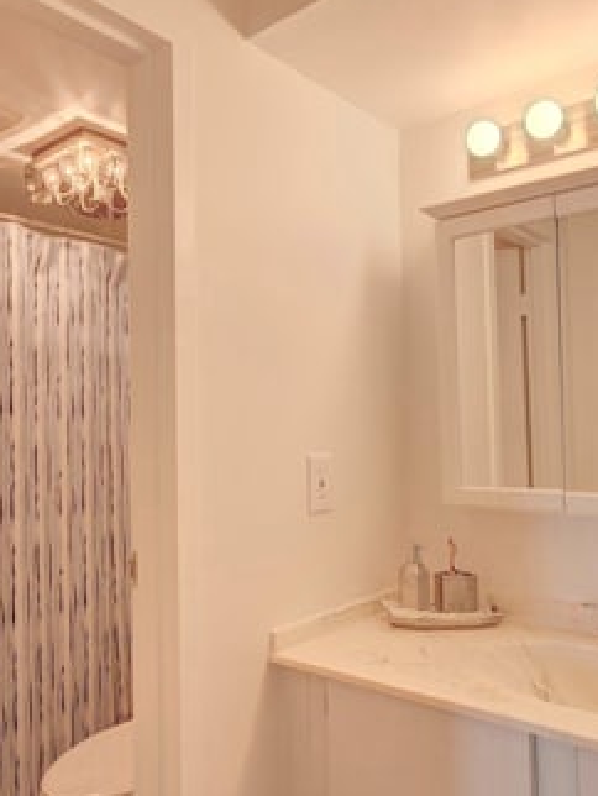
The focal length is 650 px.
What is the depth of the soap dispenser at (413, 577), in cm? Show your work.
Edge pixels: (413, 543), (413, 609)
Actual size: about 15.9 cm
Apparent size = 609 - 543 = 66 px
Distance = focal length * actual size / apparent size = 650 * 15.9 / 66 = 156.6 cm
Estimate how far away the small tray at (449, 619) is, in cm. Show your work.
Edge pixels: (384, 614), (500, 622)
Actual size: about 26.4 cm
Apparent size = sqrt((500 - 384)^2 + (622 - 614)^2) = 116 px
Distance = focal length * actual size / apparent size = 650 * 26.4 / 116 = 147.9 cm
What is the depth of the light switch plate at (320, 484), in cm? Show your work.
Edge pixels: (319, 453), (321, 514)
Actual size: about 13.8 cm
Apparent size = sqrt((321 - 319)^2 + (514 - 453)^2) = 61 px
Distance = focal length * actual size / apparent size = 650 * 13.8 / 61 = 147.0 cm
